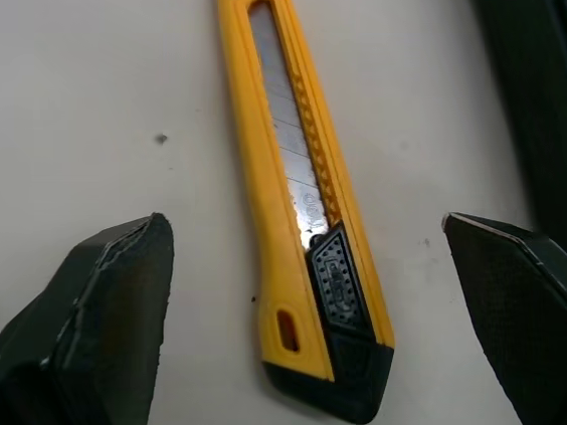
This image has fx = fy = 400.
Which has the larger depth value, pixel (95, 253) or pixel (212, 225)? pixel (212, 225)
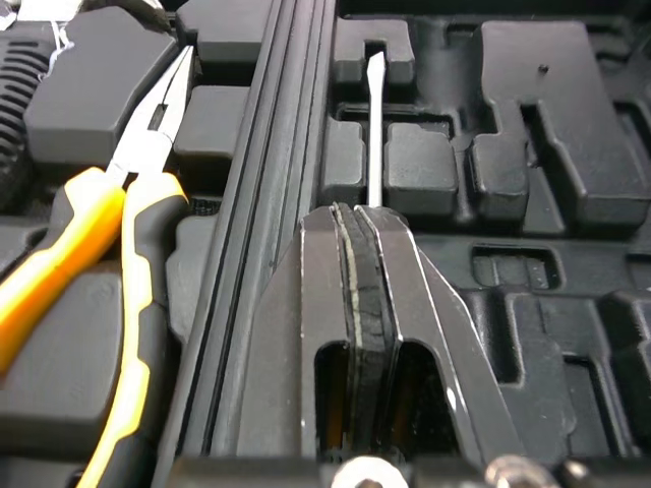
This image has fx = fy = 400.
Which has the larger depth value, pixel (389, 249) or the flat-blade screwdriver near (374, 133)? flat-blade screwdriver near (374, 133)
